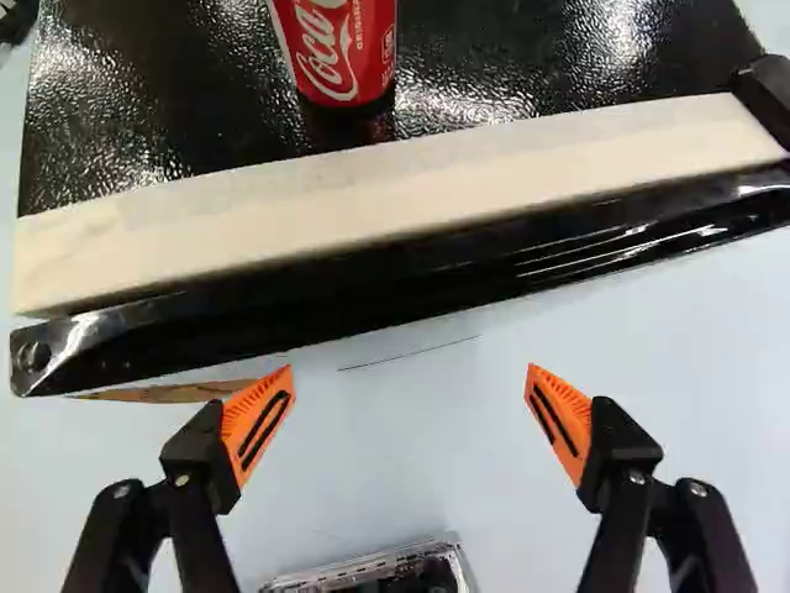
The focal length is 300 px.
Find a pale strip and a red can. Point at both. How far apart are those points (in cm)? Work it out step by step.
Pale strip: at (372, 204), depth ≈ 14.8 cm
Red can: at (340, 51), depth ≈ 13.1 cm
Difference in the image plane ≈ 6.5 cm
Depth difference = 14.8 - 13.1 = 1.7 cm
Distance = √(difference in the image plane² + depth difference²) = √(6.5² + 1.7²) = 6.7 cm
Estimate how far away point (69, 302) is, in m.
0.13
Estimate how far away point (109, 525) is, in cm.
8.8
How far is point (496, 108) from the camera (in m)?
0.17
